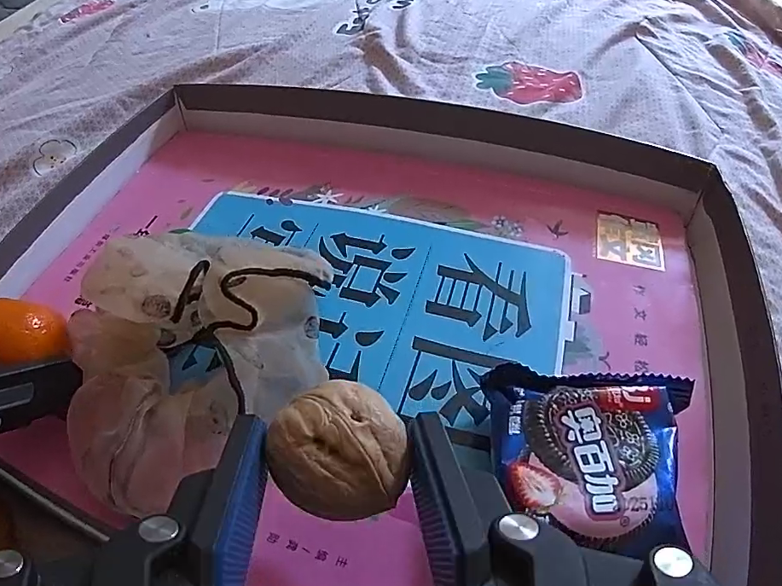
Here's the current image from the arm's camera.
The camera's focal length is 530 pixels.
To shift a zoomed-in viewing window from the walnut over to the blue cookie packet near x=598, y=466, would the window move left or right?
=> Right.
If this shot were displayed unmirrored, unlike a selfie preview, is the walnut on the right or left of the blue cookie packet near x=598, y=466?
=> Left.
